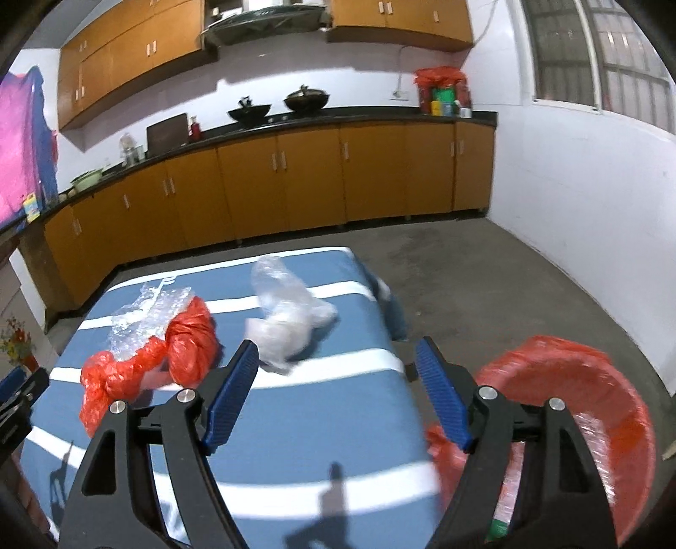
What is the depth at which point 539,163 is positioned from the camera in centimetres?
113.6

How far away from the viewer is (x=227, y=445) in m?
0.17

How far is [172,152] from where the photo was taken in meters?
1.26

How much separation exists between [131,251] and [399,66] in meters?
2.60

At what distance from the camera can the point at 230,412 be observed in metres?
0.07

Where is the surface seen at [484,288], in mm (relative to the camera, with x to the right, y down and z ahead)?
(705, 69, 1116)

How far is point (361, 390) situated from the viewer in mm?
224

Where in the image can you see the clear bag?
(287, 324)

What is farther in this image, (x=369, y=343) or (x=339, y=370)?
(x=369, y=343)

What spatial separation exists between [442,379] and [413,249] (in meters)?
1.47

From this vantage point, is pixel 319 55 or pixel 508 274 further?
pixel 319 55

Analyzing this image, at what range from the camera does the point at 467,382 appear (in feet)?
0.25

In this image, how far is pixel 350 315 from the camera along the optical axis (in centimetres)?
31.6

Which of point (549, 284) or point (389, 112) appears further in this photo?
point (389, 112)

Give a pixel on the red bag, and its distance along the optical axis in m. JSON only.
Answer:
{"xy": [170, 354], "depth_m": 0.226}

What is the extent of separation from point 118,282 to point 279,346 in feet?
6.53

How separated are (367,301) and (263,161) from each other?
1.38m

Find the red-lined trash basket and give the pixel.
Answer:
(591, 401)

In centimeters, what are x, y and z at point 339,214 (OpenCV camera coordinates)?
(0.9, -38.9, 167.5)

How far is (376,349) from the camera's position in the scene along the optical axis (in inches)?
10.54
